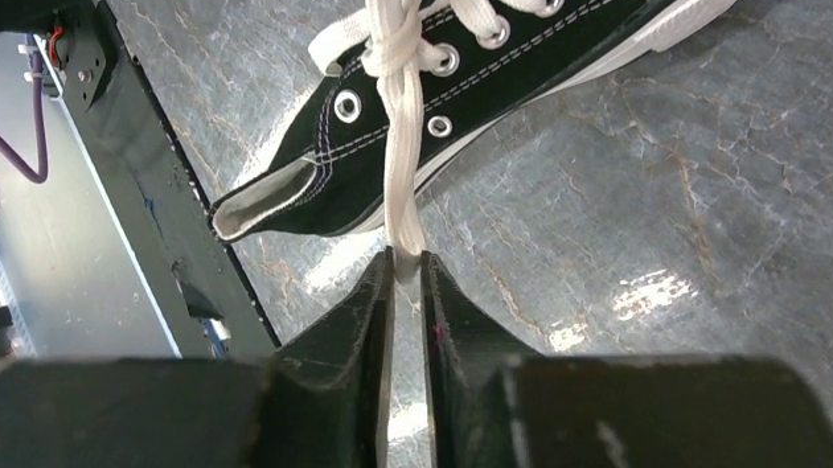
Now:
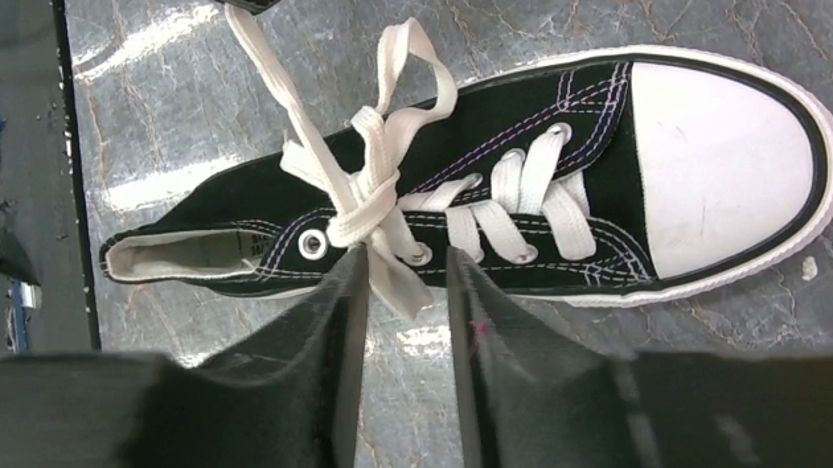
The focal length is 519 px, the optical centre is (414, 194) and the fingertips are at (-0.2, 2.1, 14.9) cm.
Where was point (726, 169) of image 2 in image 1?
out of view
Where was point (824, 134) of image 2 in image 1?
out of view
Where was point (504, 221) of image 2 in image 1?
out of view
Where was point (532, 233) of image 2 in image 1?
out of view
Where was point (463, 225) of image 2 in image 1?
[470, 2]
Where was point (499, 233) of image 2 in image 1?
out of view
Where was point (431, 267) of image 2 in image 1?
[469, 73]
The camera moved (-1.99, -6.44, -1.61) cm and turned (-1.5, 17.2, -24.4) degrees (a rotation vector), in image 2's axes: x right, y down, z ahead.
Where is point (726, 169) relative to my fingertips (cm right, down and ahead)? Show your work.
Same point in image 1: out of view, so can't triangulate
Depth by eye: about 14.8 cm
Right of the camera = (x - centre x) * depth / focal length = (726 - 414) * 14.8 / 519 = 8.9 cm
Down from the camera = (y - centre y) * depth / focal length = (169 - 194) * 14.8 / 519 = -0.7 cm
From the fingertips = (right, down, depth) - fingertips = (8.9, -0.7, 14.8) - (-0.2, 2.1, 14.9) = (9.1, -2.8, -0.1) cm
Between the fingers? no
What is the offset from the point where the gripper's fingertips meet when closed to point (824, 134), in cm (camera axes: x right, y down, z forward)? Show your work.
Same point in image 1: out of view, so can't triangulate
Depth by eye: about 14.3 cm
Right of the camera: about 11.5 cm
Down from the camera: about -1.7 cm
From the fingertips = (right, down, depth) - fingertips = (11.5, -1.7, 14.3) - (-0.2, 2.1, 14.9) = (11.7, -3.8, -0.6) cm
Between the fingers? no
